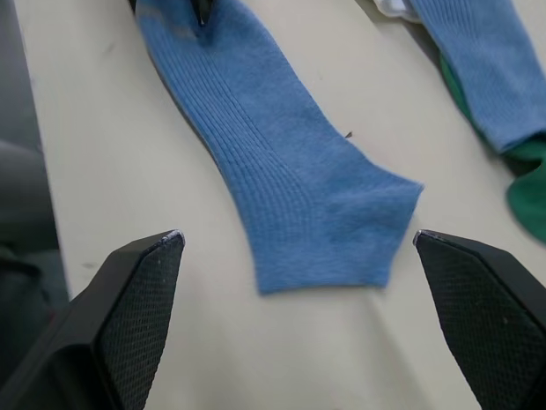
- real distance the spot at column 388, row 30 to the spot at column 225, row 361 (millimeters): 252
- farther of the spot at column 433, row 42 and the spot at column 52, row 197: spot at column 433, row 42
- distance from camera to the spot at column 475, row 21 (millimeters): 256
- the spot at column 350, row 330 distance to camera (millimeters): 149
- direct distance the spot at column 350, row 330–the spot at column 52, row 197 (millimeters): 148
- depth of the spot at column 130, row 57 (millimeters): 201
